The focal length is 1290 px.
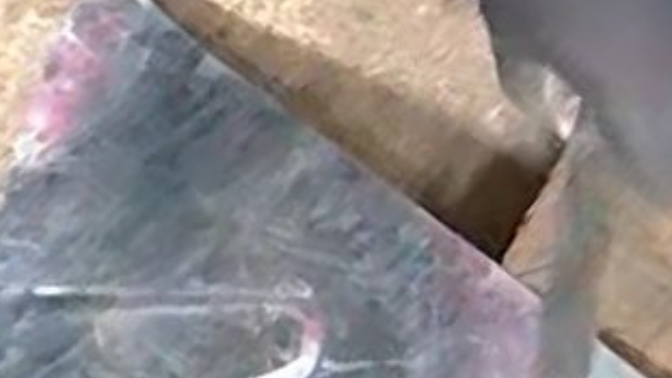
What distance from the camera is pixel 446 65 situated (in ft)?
1.855

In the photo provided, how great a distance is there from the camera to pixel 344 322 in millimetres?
495

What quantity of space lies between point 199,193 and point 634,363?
18.7cm

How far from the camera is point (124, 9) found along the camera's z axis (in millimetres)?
572

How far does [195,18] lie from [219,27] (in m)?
0.011

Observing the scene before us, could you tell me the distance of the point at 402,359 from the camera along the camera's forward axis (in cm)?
48.3

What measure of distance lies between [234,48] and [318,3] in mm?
44

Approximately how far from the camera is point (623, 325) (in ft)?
1.558

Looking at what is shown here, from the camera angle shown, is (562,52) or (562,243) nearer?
(562,52)

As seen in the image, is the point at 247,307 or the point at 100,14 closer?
the point at 247,307

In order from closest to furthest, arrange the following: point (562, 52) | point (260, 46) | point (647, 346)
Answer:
point (562, 52) → point (647, 346) → point (260, 46)

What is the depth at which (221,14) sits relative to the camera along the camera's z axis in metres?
0.584

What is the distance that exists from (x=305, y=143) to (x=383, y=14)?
0.281ft

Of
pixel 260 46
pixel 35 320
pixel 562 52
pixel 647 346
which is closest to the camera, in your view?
pixel 562 52

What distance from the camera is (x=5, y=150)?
0.575 m

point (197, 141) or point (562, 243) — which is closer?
point (562, 243)

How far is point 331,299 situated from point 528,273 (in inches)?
3.01

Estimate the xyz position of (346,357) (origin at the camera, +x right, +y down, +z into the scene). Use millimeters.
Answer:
(4, 63, 488)

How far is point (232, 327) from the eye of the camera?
500 mm

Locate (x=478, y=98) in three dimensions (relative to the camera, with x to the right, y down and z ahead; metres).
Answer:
(0.062, -0.040, 0.558)

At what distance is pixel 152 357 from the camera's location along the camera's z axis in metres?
0.505

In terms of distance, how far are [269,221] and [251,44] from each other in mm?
98

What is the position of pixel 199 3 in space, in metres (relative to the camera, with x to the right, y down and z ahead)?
(-0.061, -0.084, 0.586)
